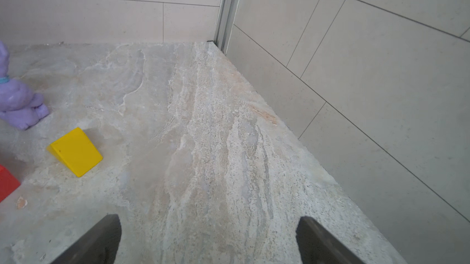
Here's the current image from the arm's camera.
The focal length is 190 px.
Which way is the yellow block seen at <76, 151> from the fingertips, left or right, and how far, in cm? 14.7 centimetres to the left
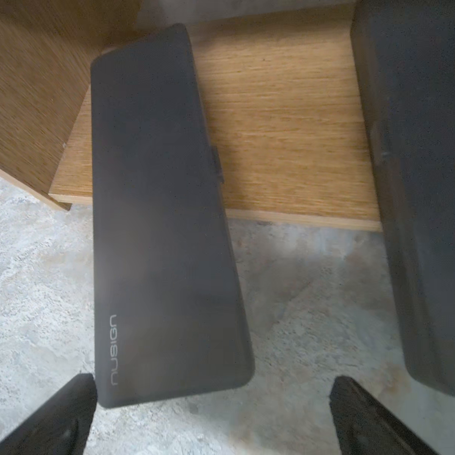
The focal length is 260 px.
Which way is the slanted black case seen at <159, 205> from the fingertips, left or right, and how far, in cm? 3.4 centimetres to the left
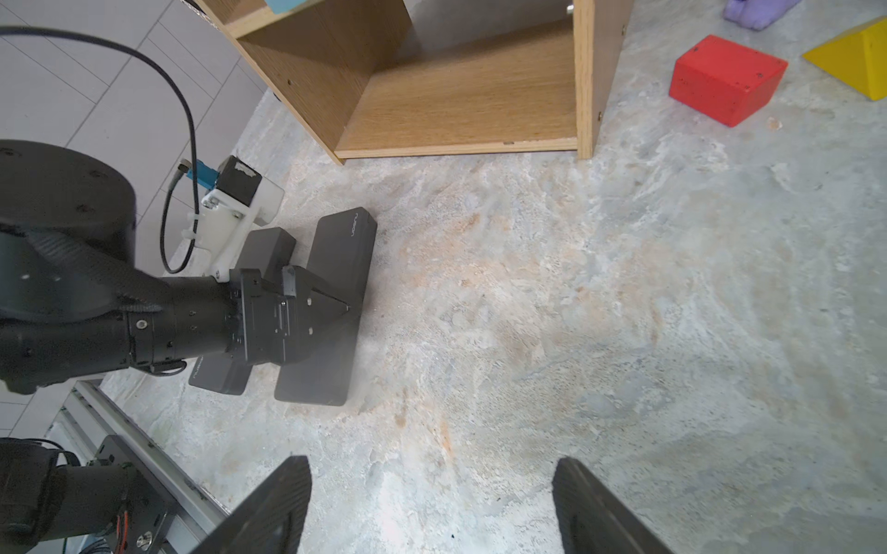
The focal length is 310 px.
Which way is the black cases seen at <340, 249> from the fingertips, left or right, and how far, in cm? 10.8 centimetres to the left
